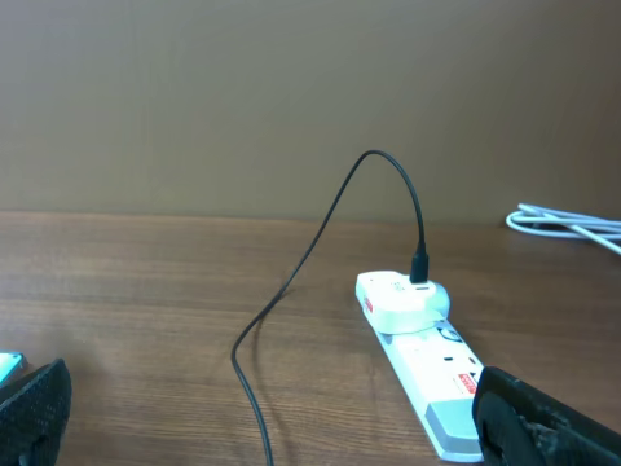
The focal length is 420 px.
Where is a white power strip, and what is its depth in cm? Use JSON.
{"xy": [436, 364], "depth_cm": 32.7}
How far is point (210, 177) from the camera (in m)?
0.63
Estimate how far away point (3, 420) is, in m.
0.07
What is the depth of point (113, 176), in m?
0.64
